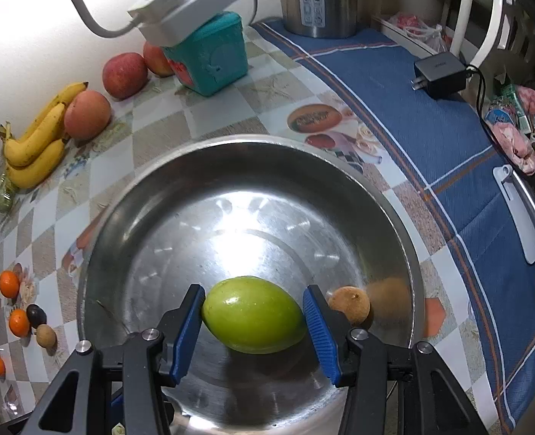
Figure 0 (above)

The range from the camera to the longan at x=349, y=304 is 12 centimetres.
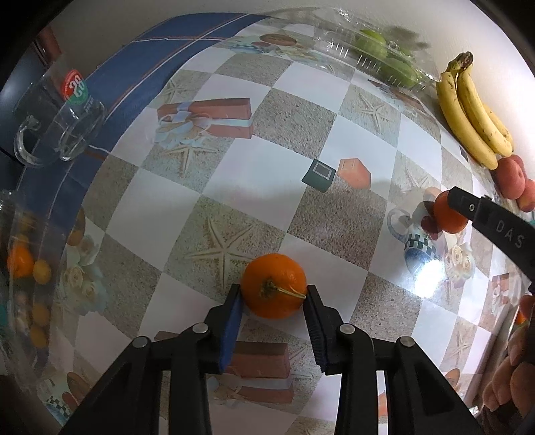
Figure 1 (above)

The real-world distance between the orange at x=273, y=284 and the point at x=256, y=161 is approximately 9 centimetres.
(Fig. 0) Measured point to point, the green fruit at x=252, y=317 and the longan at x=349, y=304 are 6 centimetres apart.
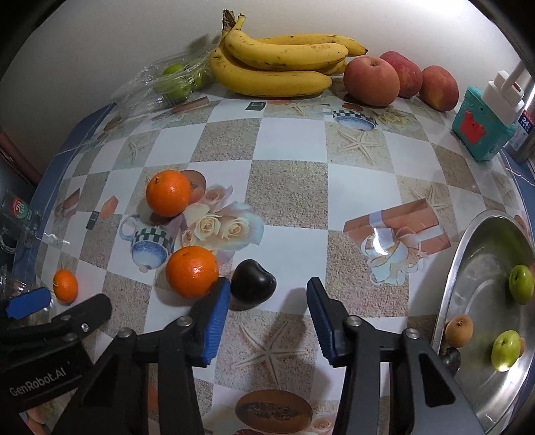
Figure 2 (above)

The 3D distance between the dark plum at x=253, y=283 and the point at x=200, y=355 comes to 6 centimetres.
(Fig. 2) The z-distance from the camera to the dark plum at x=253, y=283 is 12 centimetres.
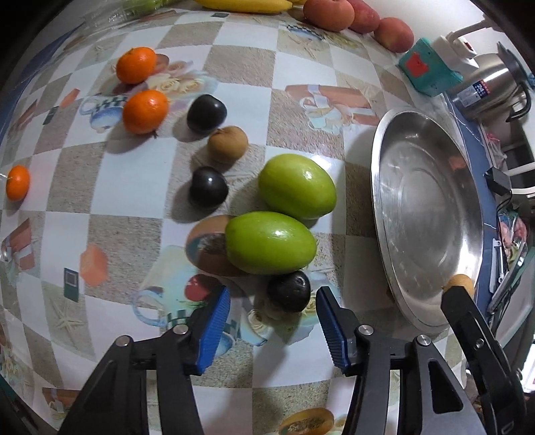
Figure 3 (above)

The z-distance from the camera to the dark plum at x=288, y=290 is 12 centimetres.
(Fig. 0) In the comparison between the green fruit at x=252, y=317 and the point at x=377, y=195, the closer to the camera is the green fruit at x=252, y=317.
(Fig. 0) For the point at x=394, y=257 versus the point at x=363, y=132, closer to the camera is the point at x=394, y=257.
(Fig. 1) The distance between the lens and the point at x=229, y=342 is 7 centimetres.
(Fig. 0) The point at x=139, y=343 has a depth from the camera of 6 centimetres.
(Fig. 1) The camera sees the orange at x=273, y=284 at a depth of 9 centimetres.
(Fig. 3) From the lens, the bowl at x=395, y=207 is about 16 centimetres away.
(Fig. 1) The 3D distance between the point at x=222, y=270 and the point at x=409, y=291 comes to 15 centimetres.
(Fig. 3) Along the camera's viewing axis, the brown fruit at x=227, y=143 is 11 centimetres out.
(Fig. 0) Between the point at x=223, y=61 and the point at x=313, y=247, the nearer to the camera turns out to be the point at x=313, y=247.
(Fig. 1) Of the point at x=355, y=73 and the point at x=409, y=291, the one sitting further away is the point at x=355, y=73.
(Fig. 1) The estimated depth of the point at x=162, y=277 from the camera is 13 centimetres.
